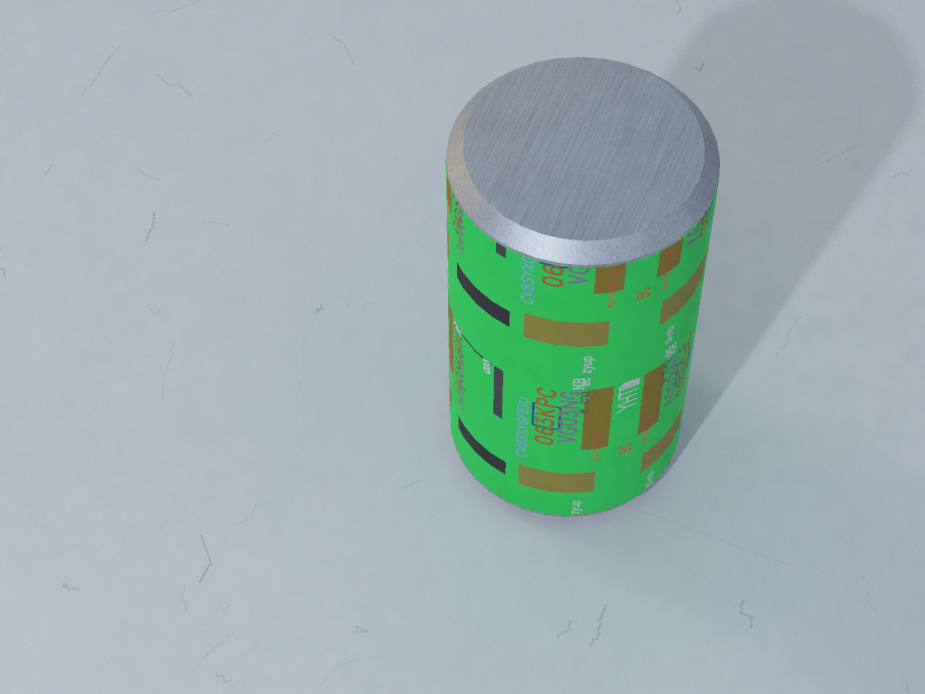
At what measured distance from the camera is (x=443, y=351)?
1.960ft

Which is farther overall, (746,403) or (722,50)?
(722,50)

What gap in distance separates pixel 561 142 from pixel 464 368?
7.5 centimetres

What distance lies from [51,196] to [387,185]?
0.10 metres

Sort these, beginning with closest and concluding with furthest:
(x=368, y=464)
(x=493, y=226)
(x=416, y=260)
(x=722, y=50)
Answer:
(x=493, y=226) < (x=368, y=464) < (x=416, y=260) < (x=722, y=50)

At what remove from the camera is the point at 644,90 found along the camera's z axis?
49.3 centimetres

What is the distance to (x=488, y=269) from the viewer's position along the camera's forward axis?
0.48 meters

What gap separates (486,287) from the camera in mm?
490

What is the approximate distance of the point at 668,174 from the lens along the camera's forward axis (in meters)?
0.48

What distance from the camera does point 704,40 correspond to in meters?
0.67

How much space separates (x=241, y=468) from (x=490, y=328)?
0.11 m

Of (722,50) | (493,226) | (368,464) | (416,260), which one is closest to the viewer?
(493,226)

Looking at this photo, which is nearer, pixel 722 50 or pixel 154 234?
pixel 154 234

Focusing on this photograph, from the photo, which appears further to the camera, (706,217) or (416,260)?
(416,260)

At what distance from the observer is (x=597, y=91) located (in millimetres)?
493

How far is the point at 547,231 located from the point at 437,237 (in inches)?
6.21

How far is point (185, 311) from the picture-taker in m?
0.61

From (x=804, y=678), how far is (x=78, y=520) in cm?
20.4

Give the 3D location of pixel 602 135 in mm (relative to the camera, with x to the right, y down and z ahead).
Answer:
(34, -51, 485)

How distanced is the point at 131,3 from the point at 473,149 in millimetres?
240

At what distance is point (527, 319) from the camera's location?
48.9cm

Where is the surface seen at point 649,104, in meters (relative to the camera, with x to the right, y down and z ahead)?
(0.046, -0.059, 0.491)

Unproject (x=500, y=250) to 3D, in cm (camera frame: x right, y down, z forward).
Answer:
(0.9, -2.3, 47.4)
